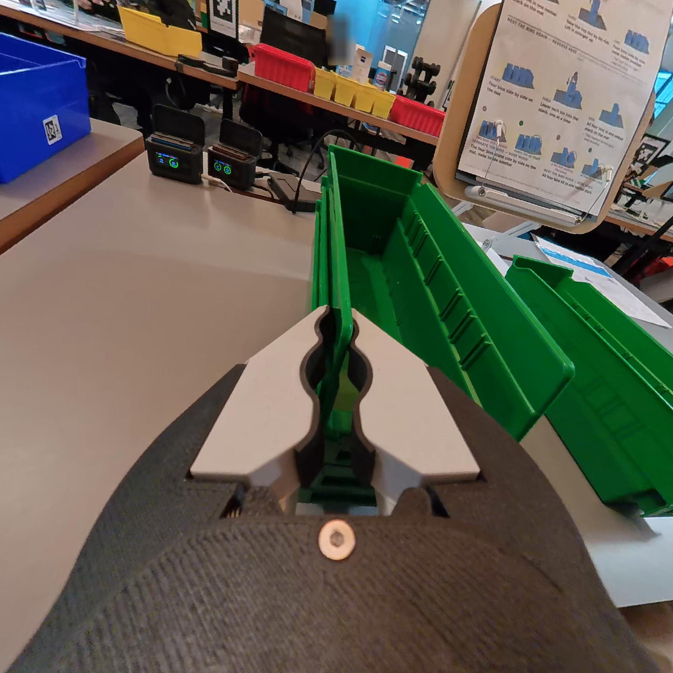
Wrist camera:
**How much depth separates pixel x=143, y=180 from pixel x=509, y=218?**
About 213.0 cm further away.

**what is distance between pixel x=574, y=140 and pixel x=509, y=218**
It's about 255.3 cm.

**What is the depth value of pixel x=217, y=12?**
Maybe 195.8 cm.

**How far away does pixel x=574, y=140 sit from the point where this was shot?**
45.3 cm.

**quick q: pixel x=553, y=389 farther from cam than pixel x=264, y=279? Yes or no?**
No.

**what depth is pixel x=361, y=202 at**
33.4 cm, roughly.

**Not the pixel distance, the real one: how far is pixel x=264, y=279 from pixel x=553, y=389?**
32.6 cm or so.

